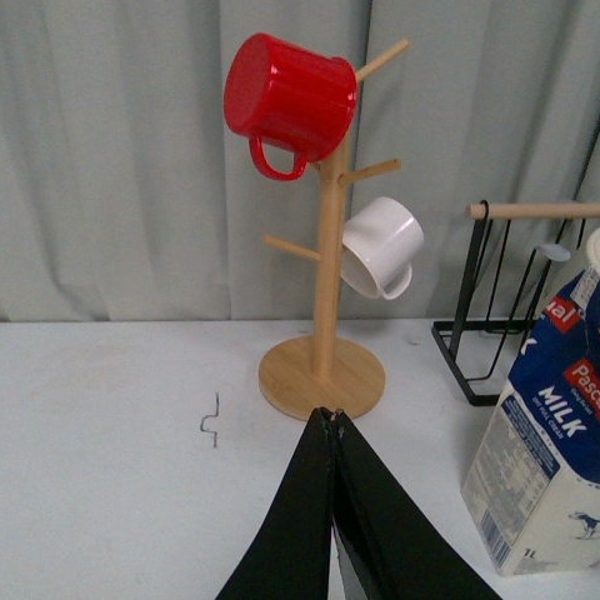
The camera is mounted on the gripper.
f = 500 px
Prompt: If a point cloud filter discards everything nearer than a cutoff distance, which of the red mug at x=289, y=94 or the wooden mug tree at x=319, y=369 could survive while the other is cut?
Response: the wooden mug tree

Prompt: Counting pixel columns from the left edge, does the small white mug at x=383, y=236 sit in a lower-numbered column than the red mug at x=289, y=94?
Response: no

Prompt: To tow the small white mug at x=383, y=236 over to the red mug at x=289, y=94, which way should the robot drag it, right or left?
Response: left

